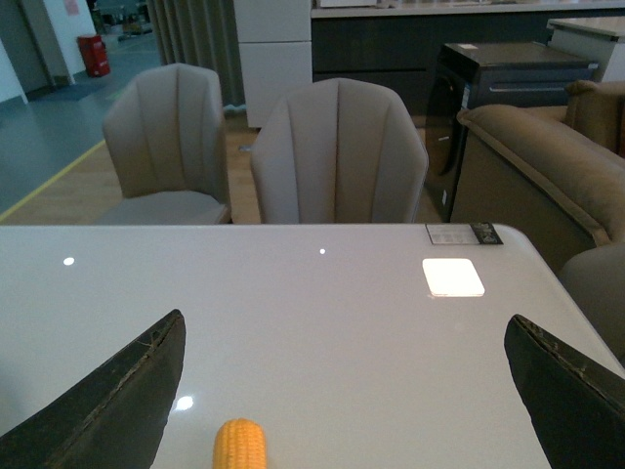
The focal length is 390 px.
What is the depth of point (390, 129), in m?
0.986
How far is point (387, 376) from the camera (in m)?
0.507
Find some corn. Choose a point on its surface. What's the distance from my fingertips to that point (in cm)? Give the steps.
Where the fingertips would meet: pixel (343, 326), depth ≈ 10.0 cm
Corn: pixel (239, 440), depth ≈ 36.4 cm
Ahead = object depth − fingertip depth = 36.4 − 10.0 = 26.4 cm
Right of the fingertips ≈ -7.7 cm
Down from the fingertips ≈ 16.7 cm
Straight-line distance = √(ahead² + right² + down²) = √(26.4² + (-7.7)² + 16.7²) = 32.2 cm
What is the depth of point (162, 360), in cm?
8.5
